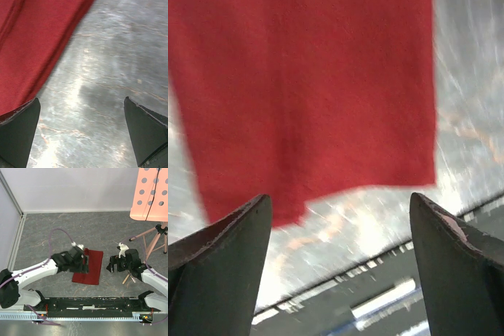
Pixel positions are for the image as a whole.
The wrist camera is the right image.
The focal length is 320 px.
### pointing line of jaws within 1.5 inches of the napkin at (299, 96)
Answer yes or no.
Yes.

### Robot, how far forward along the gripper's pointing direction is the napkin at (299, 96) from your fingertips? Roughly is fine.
8 centimeters.

